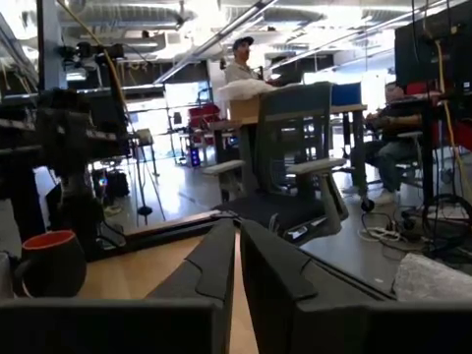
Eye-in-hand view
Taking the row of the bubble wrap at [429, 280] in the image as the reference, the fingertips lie above it.
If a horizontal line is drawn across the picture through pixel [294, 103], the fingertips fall below it.
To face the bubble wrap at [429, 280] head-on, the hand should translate 16 cm right and 10 cm down.
